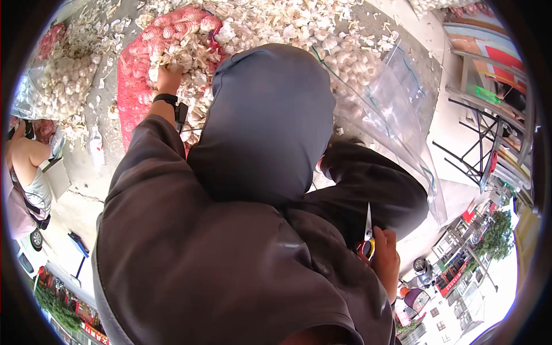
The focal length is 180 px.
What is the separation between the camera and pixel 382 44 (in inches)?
20.52

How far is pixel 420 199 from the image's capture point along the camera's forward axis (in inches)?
12.17

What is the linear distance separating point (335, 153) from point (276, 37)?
1.596 feet

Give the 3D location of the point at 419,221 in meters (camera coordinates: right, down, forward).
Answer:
(0.363, 0.125, 0.323)

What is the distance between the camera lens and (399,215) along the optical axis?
31.9 centimetres

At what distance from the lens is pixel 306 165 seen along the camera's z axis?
0.232 meters

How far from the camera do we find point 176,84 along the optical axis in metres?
0.378

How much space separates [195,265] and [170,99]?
387mm

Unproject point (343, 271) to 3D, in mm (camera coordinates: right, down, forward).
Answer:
(94, 139, 205)

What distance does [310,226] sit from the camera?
0.800ft

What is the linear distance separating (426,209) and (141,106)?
919mm

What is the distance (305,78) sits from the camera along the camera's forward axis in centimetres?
16.1

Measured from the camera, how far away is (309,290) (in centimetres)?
13.0

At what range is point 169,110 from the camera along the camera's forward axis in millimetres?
334

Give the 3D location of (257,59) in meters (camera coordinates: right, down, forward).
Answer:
(-0.020, -0.121, 0.162)
